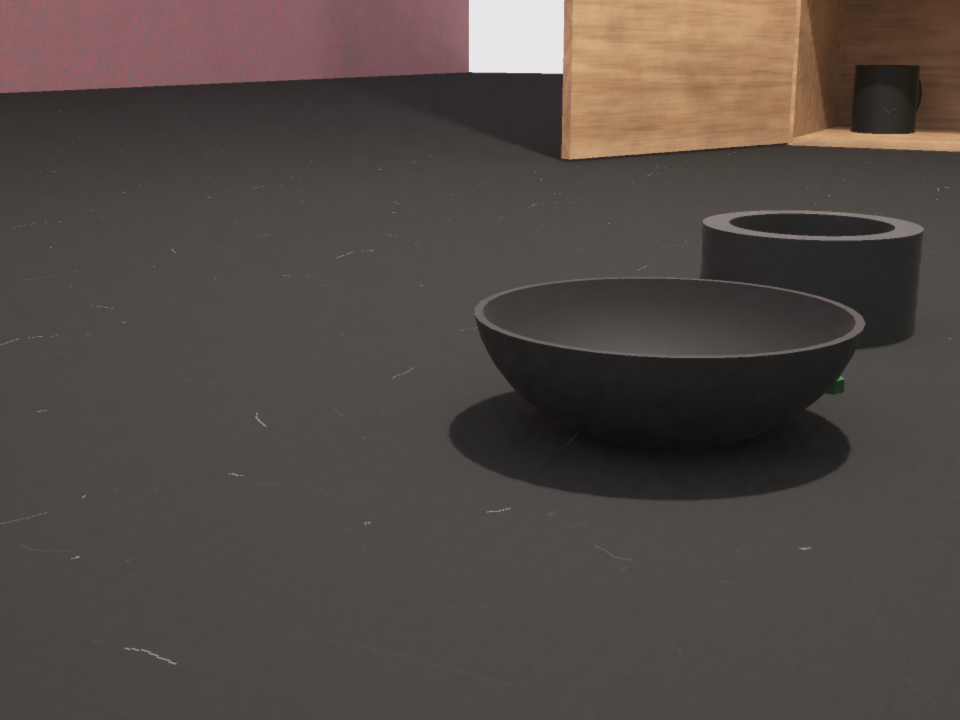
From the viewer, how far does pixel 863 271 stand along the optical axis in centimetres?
55.4

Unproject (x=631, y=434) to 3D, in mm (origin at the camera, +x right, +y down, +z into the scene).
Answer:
(48, 24, 403)

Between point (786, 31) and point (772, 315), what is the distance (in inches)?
48.37

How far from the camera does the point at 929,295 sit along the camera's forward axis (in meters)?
0.678

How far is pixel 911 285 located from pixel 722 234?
8.8cm

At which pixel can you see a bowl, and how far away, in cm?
(667, 384), 38.0 cm

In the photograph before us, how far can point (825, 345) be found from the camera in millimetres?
390

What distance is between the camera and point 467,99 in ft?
9.544

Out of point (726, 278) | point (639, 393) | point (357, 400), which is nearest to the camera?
point (639, 393)

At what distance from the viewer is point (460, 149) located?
1.578 metres

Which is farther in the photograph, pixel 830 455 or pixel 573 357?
pixel 830 455

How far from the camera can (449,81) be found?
164.29 inches

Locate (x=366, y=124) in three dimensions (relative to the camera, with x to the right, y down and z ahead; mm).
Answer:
(-183, -379, 2042)

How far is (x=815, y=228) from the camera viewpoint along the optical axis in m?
0.635

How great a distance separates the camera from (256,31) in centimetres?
409.1

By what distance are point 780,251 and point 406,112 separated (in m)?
1.892

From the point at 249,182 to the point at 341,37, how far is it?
3.464 m

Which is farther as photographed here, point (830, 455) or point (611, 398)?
point (830, 455)
